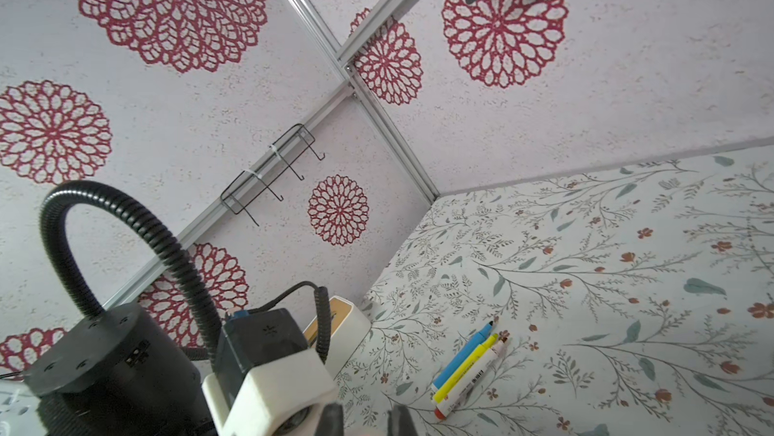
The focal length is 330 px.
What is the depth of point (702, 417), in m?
0.264
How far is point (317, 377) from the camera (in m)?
0.128
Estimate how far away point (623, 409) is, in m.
0.302
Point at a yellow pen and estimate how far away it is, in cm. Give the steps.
Pixel: (484, 346)
Opposite edges: (434, 401), (495, 334)
Span in the image = sqrt((495 - 434)^2 + (401 - 334)^2) = 91 px
Real span: about 11.8 cm
Depth = focal length * real span / span in the image = 330 * 11.8 / 91 = 42.8 cm
